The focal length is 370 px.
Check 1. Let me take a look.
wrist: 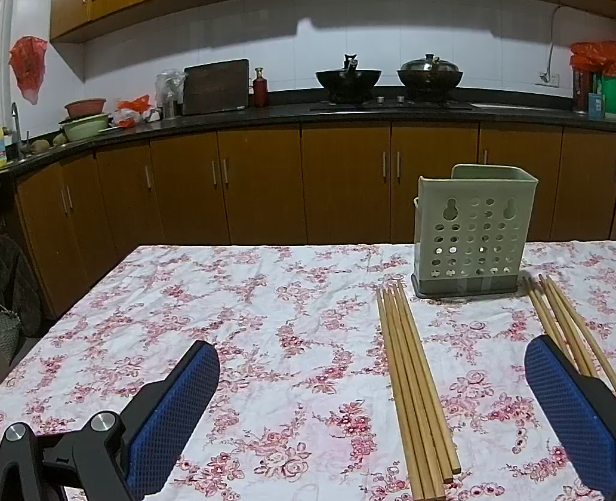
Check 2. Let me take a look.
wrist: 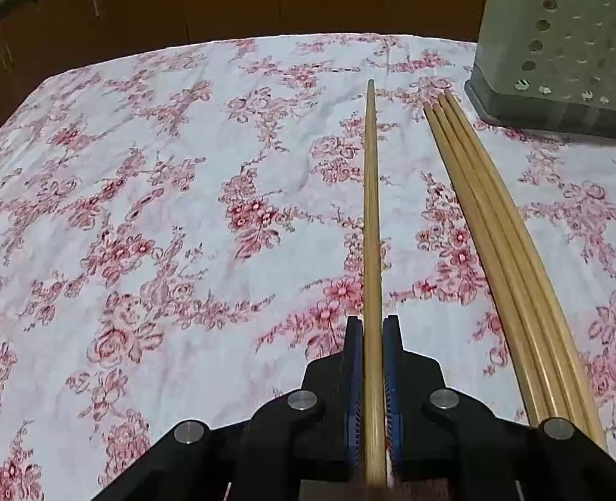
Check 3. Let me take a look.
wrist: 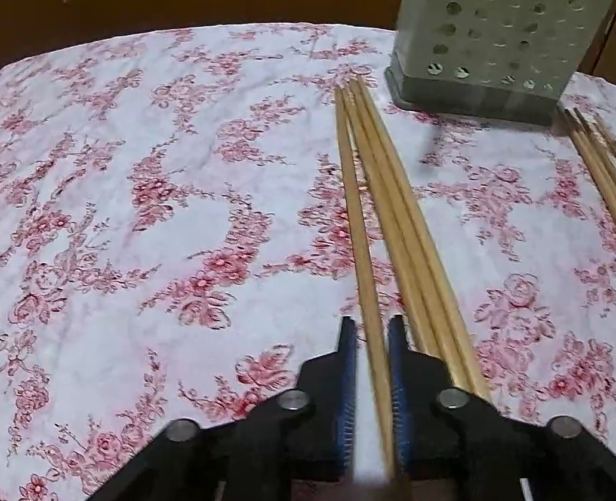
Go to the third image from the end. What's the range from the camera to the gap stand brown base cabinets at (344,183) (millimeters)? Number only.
1572

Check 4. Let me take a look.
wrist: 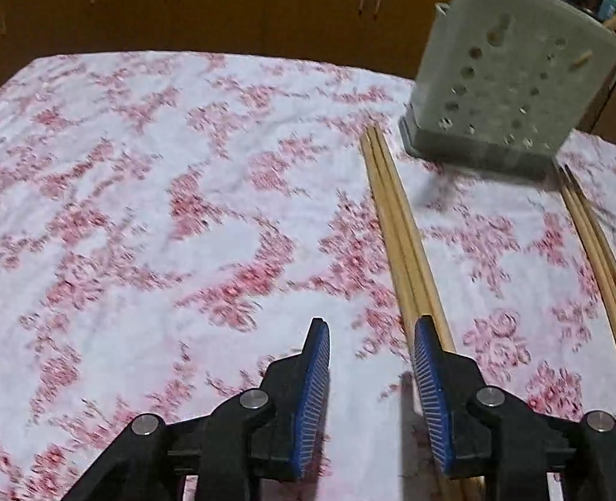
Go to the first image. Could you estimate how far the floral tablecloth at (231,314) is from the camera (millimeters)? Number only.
416

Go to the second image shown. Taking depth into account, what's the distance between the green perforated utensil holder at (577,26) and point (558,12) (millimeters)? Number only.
17

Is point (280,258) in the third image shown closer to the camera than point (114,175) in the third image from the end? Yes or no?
Yes

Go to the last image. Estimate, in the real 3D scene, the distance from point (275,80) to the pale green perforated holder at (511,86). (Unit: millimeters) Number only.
207

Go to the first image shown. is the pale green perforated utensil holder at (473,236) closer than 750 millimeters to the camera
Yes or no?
Yes

